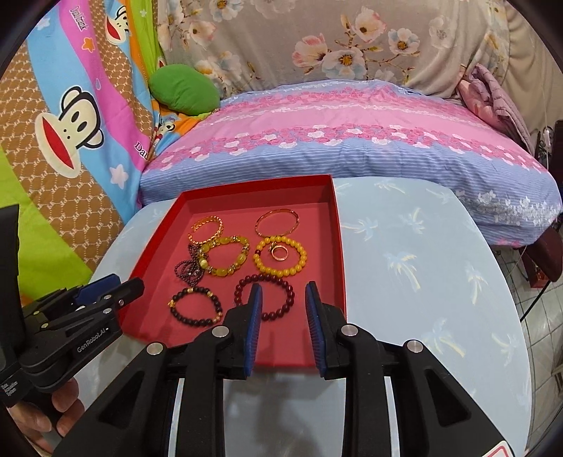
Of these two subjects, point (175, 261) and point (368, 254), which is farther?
point (175, 261)

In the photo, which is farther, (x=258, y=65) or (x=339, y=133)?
(x=258, y=65)

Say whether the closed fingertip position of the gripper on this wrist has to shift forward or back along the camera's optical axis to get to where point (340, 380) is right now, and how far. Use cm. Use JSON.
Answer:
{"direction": "forward", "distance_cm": 2.3}

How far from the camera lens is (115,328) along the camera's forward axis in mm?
100

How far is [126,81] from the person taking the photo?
1.299ft

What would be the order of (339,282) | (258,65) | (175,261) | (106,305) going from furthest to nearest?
1. (258,65)
2. (175,261)
3. (339,282)
4. (106,305)

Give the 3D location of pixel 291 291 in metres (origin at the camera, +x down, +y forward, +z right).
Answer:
(0.056, 0.219, 0.009)

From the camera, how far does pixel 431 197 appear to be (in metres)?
0.288

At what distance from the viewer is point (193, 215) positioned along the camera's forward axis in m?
0.353

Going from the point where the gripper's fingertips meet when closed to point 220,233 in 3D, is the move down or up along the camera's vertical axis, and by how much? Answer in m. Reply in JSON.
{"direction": "up", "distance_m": 0.041}

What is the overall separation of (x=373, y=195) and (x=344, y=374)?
295 mm

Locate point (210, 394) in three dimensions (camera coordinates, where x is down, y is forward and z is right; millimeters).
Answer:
(44, 46, -20)

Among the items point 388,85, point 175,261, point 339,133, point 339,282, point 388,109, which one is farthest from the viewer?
point 388,85

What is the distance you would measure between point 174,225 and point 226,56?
1005mm

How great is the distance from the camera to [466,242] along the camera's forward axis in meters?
0.217

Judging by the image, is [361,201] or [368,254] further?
[361,201]

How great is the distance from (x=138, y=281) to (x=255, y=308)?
13.6 centimetres

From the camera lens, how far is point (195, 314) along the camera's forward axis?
221mm

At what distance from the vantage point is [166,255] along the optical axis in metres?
0.285

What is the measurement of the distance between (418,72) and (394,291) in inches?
44.74

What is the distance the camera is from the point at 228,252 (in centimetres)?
28.1

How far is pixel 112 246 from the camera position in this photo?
0.350m

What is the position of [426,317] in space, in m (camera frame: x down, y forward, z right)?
(0.080, 0.171, 0.142)

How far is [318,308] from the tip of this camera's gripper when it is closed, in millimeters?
37

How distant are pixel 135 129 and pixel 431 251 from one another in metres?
0.722

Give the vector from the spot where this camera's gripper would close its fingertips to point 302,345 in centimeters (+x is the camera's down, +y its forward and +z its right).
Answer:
(6.3, 5.2, 1.7)
